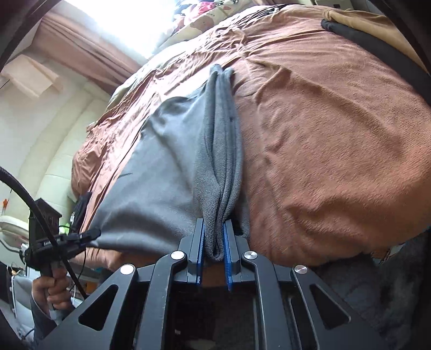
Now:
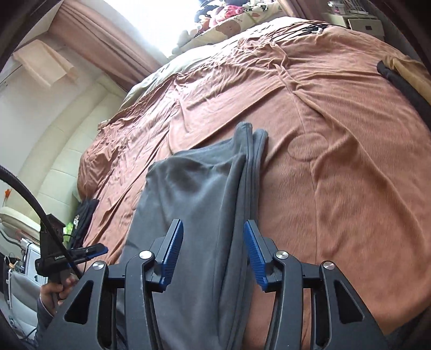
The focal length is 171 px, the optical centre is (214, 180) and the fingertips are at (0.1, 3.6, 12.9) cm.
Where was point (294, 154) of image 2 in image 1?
[240, 94]
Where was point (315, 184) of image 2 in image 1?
[256, 107]
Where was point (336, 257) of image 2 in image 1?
[280, 150]
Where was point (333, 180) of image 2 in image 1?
[272, 100]
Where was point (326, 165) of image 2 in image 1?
[265, 92]
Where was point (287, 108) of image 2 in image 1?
[239, 70]
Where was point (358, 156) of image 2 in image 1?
[292, 79]
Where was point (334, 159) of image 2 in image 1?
[271, 87]
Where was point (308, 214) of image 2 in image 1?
[251, 127]
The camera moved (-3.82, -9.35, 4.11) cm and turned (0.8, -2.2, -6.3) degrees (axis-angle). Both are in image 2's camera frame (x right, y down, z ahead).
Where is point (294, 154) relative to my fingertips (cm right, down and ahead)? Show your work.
In image 1: (240, 94)
Lens distortion: too large to triangulate
Estimated depth ~ 20.5 cm
Right of the camera ~ 10.5 cm
Down from the camera ~ -3.5 cm
Offset = (right, down, depth) - fingertips = (10.5, -3.5, 20.5) - (0.1, 3.6, 12.9) = (10.4, -7.1, 7.6) cm
Would closing now pinch that exact spot? no
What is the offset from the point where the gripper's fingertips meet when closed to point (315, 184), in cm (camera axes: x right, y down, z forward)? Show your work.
In image 1: (256, 107)
Lens distortion: too large to triangulate
Estimated depth ~ 16.6 cm
Right of the camera ~ 11.2 cm
Down from the camera ~ 0.4 cm
Offset = (right, down, depth) - fingertips = (11.2, 0.4, 16.6) - (0.1, 3.6, 12.9) = (11.1, -3.2, 3.7) cm
Would closing now pinch that exact spot? no
